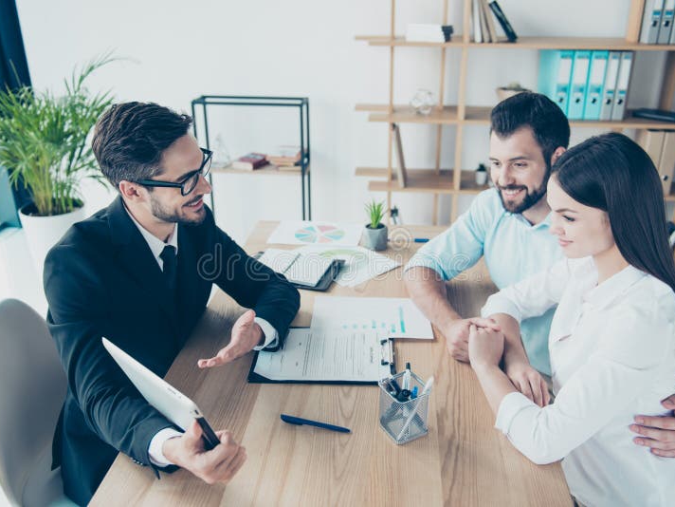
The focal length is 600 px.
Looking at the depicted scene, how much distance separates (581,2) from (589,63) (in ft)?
1.37

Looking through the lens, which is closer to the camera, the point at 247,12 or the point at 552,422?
the point at 552,422

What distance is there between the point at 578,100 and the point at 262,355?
8.33 ft

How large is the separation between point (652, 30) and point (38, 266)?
348 centimetres

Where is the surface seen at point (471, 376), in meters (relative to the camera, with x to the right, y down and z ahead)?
(0.31, 0.28, 1.37)

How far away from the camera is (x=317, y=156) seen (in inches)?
149

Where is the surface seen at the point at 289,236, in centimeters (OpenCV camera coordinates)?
(-17, -6, 212)

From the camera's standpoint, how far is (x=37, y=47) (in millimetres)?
3726

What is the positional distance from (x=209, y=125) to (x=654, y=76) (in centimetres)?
264

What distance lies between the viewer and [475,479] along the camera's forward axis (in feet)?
3.52

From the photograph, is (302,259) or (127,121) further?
(302,259)

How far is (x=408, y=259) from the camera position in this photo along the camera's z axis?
196 cm

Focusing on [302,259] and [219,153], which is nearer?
[302,259]

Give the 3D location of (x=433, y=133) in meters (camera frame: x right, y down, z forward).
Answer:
(0.58, -0.73, 3.63)

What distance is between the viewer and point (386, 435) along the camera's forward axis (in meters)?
1.18

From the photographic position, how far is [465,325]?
1.45m

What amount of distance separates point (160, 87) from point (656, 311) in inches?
130

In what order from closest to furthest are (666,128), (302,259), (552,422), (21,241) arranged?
(552,422) < (302,259) < (666,128) < (21,241)

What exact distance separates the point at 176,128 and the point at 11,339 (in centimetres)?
65

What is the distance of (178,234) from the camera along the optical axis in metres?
1.62

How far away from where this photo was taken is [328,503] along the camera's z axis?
40.5 inches

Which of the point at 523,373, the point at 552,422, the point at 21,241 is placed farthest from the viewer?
the point at 21,241

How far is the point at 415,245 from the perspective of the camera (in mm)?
2083
